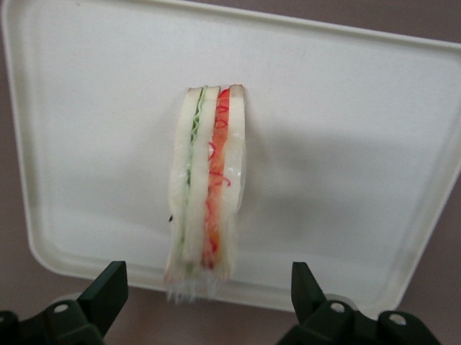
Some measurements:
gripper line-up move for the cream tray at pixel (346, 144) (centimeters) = 11.0 to the right and 6.6 up
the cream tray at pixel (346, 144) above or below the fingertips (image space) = above
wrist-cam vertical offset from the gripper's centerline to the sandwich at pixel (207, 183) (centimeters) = 4.3 up
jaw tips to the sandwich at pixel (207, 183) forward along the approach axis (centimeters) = 3.1
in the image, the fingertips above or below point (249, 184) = below
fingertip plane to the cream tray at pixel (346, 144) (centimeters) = 8.6
